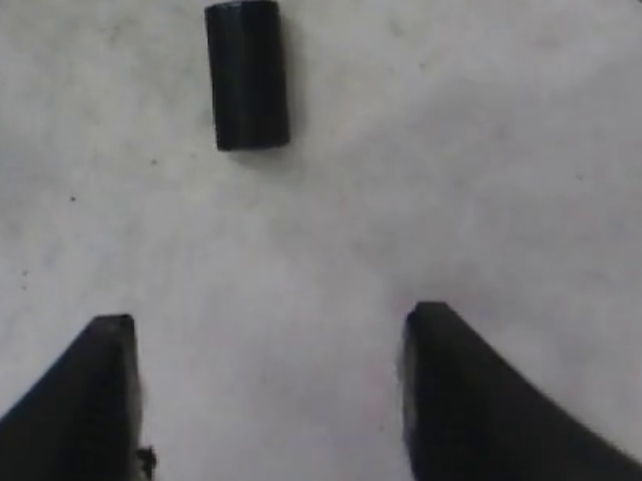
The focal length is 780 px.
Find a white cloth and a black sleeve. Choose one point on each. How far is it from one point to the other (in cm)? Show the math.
White cloth: at (548, 24), depth: about 19.3 cm
Black sleeve: at (248, 74), depth: about 18.6 cm
Offset across the image: about 7.5 cm
Depth offset = 19.3 - 18.6 = 0.7 cm
Total distance = sqrt(offset across the image^2 + depth offset^2) = sqrt(7.5^2 + 0.7^2) = 7.5 cm
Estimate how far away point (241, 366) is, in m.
0.20
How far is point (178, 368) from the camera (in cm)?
20.2
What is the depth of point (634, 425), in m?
0.19
